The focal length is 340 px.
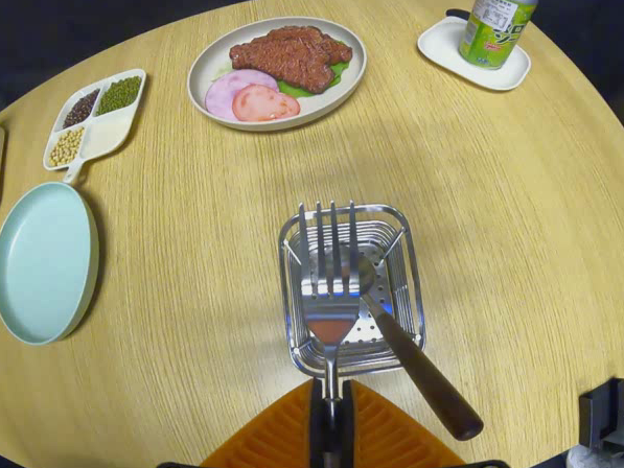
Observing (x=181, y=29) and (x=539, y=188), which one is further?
(x=181, y=29)

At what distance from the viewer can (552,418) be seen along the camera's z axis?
0.221 m

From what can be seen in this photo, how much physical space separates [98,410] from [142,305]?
16.0cm

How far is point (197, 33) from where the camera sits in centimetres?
44.0

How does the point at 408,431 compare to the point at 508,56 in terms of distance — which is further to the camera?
the point at 508,56

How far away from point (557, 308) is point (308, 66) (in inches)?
15.19

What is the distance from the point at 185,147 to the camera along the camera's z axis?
0.354 metres

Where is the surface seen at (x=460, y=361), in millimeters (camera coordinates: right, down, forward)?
(126, 125, 254)

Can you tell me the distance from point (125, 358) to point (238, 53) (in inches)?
16.27

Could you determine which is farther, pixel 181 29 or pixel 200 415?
pixel 181 29

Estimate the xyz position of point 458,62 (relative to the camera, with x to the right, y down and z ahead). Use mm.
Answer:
(177, -249, 348)

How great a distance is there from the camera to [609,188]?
0.282m

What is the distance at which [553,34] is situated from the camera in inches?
17.12

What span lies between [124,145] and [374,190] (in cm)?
31.0

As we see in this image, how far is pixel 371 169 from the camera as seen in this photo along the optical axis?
0.318m

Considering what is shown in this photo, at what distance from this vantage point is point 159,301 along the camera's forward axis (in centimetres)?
30.3

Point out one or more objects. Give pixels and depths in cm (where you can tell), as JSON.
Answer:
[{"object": "counter", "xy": [544, 223], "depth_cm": 28.2}, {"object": "spoon", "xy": [424, 375]}, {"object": "fork", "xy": [332, 296], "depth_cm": 14.4}, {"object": "pale blue plate", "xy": [45, 261], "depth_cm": 32.4}, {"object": "wire cutlery holder", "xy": [296, 246]}, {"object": "bottle", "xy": [498, 14], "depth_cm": 24.0}]

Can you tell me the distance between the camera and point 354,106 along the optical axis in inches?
13.59
